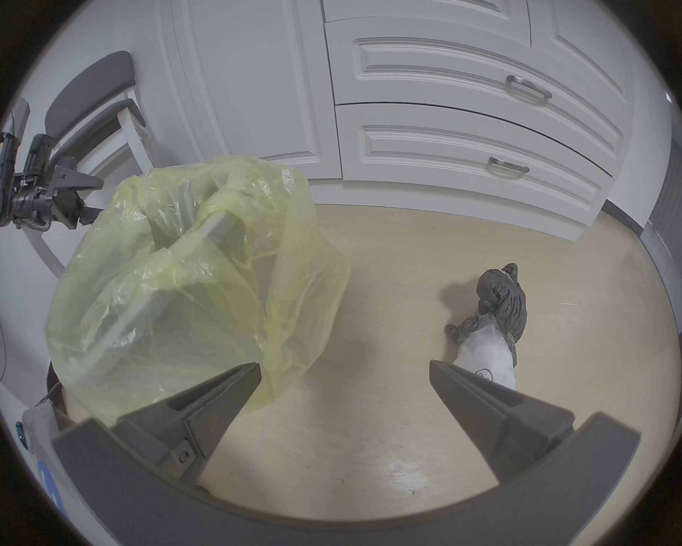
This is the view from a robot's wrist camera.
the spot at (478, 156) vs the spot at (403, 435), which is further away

It would be the spot at (478, 156).

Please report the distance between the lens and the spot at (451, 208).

44 cm.

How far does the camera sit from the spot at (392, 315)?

Depth: 29 cm.

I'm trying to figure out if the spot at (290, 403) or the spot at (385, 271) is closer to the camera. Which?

I'd say the spot at (290, 403).

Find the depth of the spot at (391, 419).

Depth: 20 cm.

